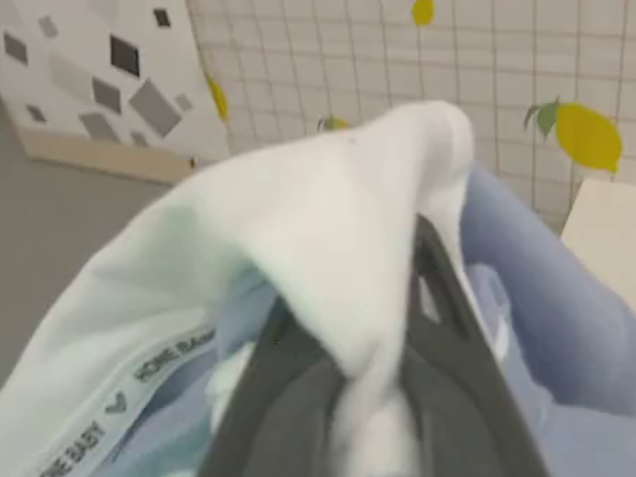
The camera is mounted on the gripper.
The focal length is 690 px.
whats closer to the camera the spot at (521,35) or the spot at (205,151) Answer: The spot at (521,35).
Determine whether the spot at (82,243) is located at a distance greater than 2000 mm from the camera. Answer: No.
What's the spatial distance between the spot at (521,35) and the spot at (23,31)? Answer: About 825 mm.
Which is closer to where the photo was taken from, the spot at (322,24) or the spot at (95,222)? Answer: The spot at (322,24).
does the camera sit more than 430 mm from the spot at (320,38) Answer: Yes.
